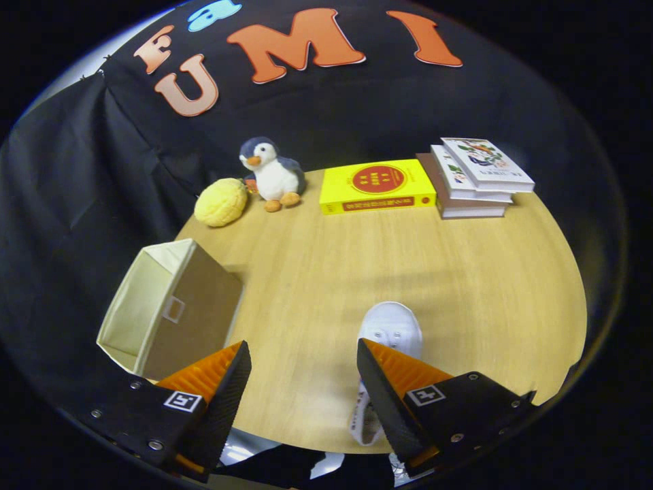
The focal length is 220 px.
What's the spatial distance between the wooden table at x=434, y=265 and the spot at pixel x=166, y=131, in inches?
46.8 inches
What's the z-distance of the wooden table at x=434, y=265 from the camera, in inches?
14.1 inches
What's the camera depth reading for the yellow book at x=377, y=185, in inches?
19.3 inches
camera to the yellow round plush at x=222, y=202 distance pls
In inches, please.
21.7 inches
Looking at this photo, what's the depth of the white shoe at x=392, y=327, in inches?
10.5 inches
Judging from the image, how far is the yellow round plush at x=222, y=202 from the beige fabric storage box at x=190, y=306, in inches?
14.6 inches
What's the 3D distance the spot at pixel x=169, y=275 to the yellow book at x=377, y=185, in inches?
21.1 inches
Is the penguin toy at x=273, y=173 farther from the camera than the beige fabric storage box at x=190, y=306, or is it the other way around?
the penguin toy
